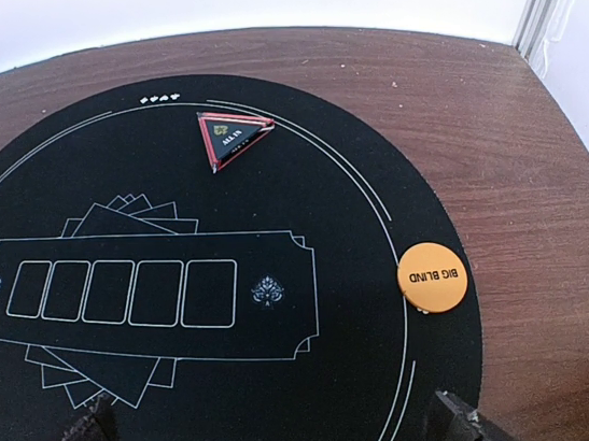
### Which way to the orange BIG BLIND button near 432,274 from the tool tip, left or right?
Right, no doubt.

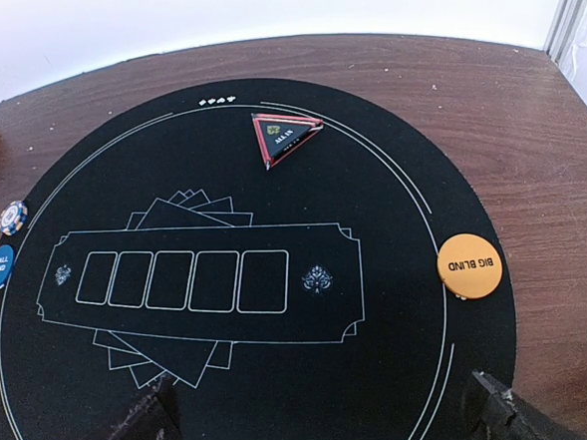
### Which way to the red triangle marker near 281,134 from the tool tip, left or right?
Left, no doubt.

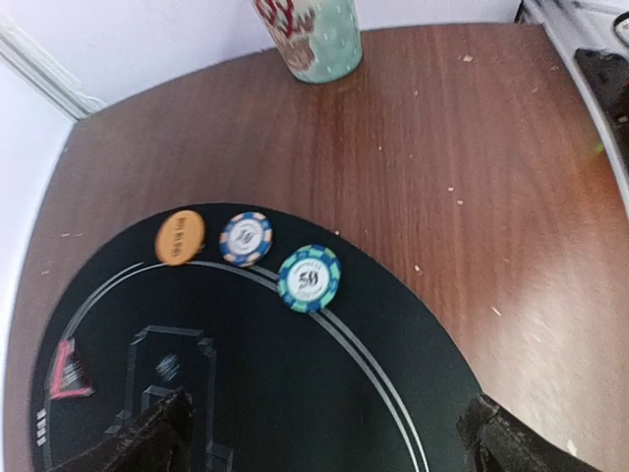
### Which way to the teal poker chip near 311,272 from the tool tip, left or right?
Left, no doubt.

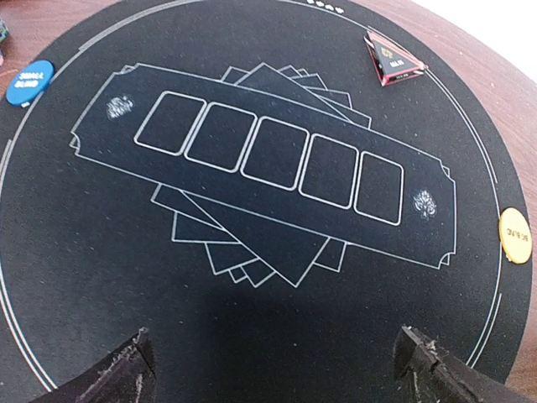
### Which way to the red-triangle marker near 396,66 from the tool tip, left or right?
Right, no doubt.

